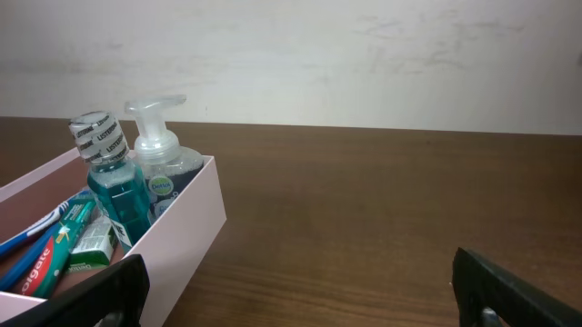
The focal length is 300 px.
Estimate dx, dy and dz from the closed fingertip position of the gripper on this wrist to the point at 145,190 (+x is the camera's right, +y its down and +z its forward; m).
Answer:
(-0.117, -0.012, 0.147)

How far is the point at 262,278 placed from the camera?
297mm

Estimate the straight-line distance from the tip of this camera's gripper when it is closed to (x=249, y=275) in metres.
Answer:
0.22

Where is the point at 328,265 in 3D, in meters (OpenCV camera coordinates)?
(0.042, 0.107, 0.307)

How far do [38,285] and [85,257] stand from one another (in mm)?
41

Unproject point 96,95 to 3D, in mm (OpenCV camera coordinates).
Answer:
(-462, -162, 705)

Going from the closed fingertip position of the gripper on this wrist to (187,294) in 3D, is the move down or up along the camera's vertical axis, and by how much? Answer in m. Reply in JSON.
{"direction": "down", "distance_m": 0.093}

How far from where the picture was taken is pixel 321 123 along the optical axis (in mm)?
627

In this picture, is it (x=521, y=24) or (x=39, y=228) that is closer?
(x=39, y=228)

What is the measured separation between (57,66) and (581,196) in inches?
39.87

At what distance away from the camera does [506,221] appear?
0.35 metres

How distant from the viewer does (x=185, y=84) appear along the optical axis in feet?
2.12

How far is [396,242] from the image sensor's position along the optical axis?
329mm

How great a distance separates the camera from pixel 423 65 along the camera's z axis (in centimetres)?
53.1

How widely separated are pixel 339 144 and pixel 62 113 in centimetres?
71.5

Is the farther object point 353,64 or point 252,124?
point 252,124

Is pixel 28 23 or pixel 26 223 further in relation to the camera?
pixel 28 23

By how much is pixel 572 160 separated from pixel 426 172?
24.1cm

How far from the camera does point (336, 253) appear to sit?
320 millimetres

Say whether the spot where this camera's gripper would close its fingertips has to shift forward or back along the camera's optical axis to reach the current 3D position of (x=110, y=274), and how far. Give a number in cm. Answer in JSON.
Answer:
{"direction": "back", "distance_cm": 1.8}

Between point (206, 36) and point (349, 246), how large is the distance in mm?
487

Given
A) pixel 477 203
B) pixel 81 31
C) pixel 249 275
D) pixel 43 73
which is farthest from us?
pixel 43 73

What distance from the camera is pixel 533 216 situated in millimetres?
357

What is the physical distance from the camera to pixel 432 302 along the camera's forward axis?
26.6 cm

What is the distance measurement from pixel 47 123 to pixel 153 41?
370mm

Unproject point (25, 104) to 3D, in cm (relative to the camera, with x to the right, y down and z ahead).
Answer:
(-68.8, -15.1, 76.3)

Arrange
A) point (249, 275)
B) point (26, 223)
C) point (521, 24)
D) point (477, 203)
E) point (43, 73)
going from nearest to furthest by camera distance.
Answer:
point (249, 275)
point (26, 223)
point (477, 203)
point (521, 24)
point (43, 73)
